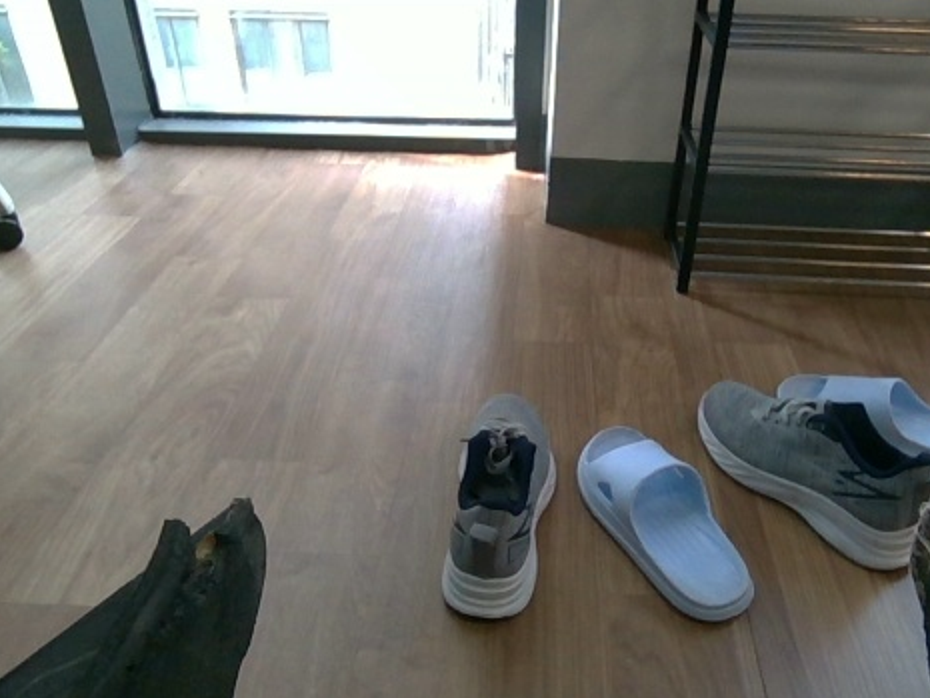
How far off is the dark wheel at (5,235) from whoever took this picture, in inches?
Roughly 53.1 inches.
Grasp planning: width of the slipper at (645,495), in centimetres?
Something like 9.6 centimetres.
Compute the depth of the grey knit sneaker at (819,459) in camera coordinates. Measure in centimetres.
Close to 77.1 centimetres.
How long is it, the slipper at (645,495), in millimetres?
About 223 millimetres, I think.
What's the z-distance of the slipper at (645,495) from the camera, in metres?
Roughly 0.756 metres.
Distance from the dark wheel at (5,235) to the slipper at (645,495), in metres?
~1.201 metres
